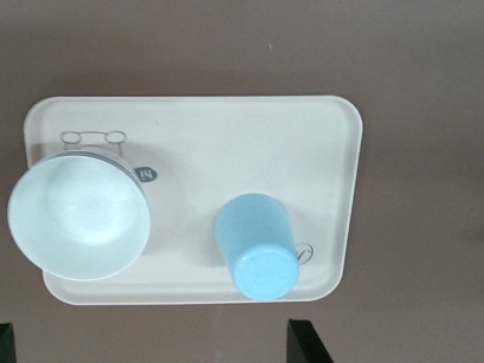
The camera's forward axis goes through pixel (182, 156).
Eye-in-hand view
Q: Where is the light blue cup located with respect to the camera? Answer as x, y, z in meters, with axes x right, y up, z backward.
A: 0.061, -0.064, -0.392
